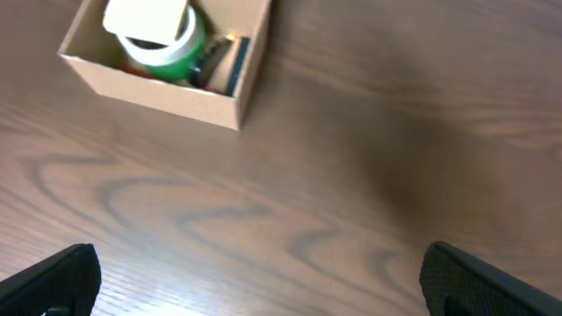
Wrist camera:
Say the depth of the surface at [380, 138]. Measure in meters. Just the number. 0.443
Say the depth of the surface at [151, 168]. Measure in meters. Just the number. 0.403
Say the depth of the surface at [481, 161]. Measure in meters. Just the number. 0.450
Say the depth of the surface at [409, 93]. Measure in meters. Just the number. 0.464
Say the depth of the surface at [556, 34]. Measure in meters. Just the number. 0.513
Say the depth of the surface at [90, 28]. Measure in meters. Just the number. 0.355
At what distance from the camera does the surface at [281, 136] appear? Measure in meters. Just the number. 0.430
